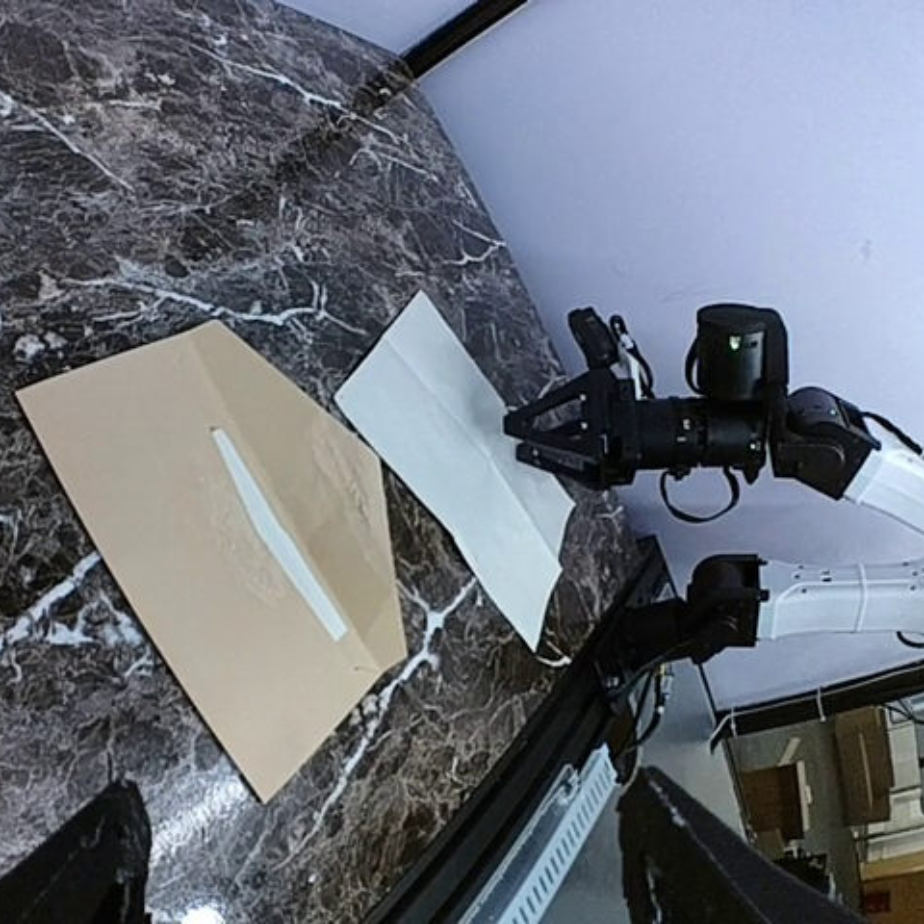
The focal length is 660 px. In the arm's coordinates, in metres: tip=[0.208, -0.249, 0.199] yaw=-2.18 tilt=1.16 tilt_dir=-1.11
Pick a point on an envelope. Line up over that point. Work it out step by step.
Envelope: at (228, 501)
Going straight down, the gripper lands at: (17, 780)
Error right in the picture ≈ 0.082 m
Error up in the picture ≈ 0.145 m
Picture right, in the arm's axes = (cos(yaw), sin(yaw)) = (cos(-2.18), sin(-2.18)) = (-0.572, -0.820)
Picture up, in the arm's axes = (-sin(yaw), cos(yaw)) = (0.820, -0.572)
Move = error right × picture right + error up × picture up = 0.082 × (-0.572, -0.820) + 0.145 × (0.820, -0.572) = (0.072, -0.150) m
Target = tip + move = (0.208, -0.249) + (0.072, -0.150) = (0.280, -0.399) m
Length of the move = √(0.072² + (-0.150)²) = 0.166 m
Lined up before moving (within 0.02 m)? 0.166 ≥ 0.02, so no
